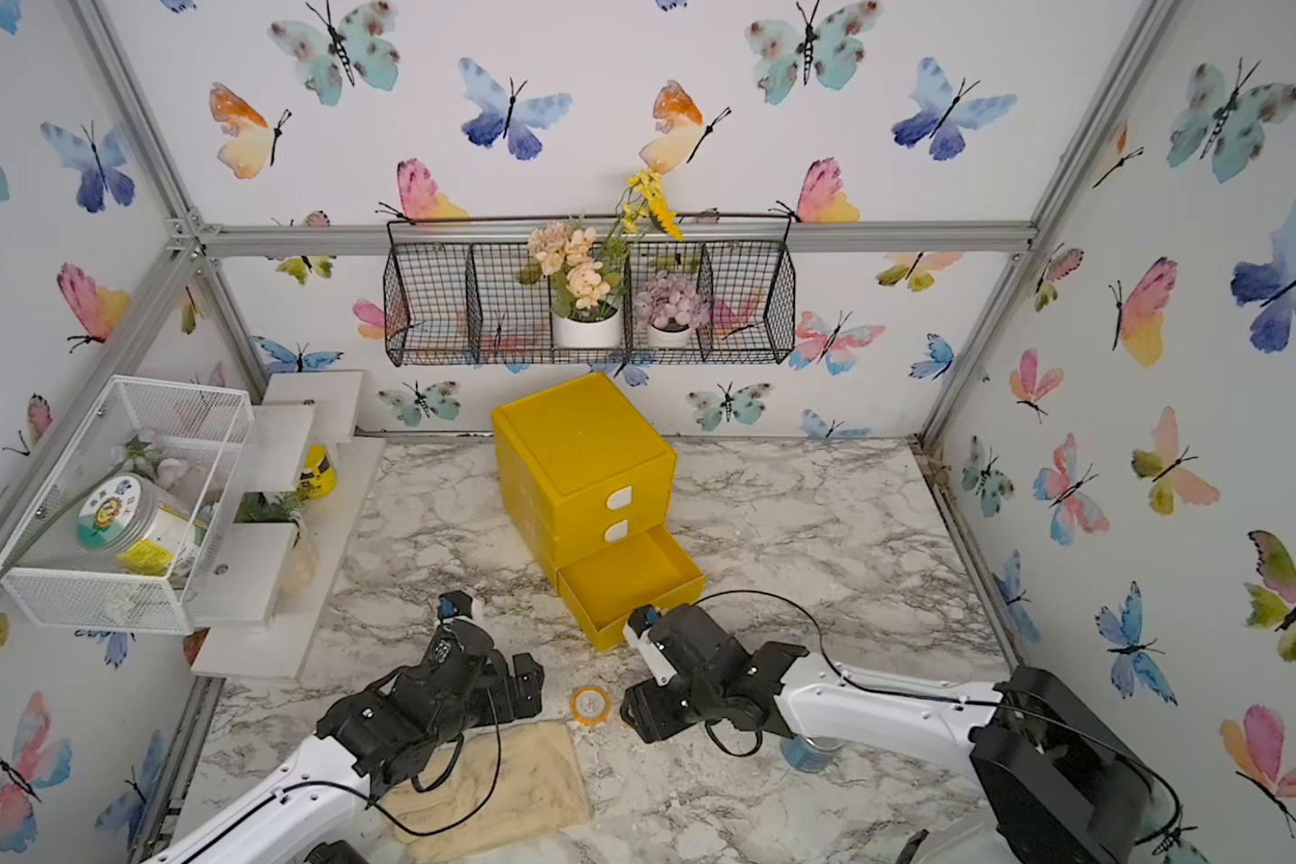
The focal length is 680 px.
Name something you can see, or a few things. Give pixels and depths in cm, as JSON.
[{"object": "purple flowers small pot", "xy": [670, 307], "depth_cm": 89.0}, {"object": "yellow artificial flower stem", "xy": [645, 198], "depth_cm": 83.4}, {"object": "yellow toy figure", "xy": [322, 478], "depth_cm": 110.0}, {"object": "small green plant", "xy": [280, 506], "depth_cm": 98.4}, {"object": "peach flowers white pot", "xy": [582, 269], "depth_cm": 81.9}, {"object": "white stepped shelf", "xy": [249, 625], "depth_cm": 96.7}]
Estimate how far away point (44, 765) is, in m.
0.725
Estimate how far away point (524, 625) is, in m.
0.998
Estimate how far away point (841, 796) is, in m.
0.847
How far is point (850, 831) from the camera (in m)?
0.820
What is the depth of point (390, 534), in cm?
110.6
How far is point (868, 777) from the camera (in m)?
0.859
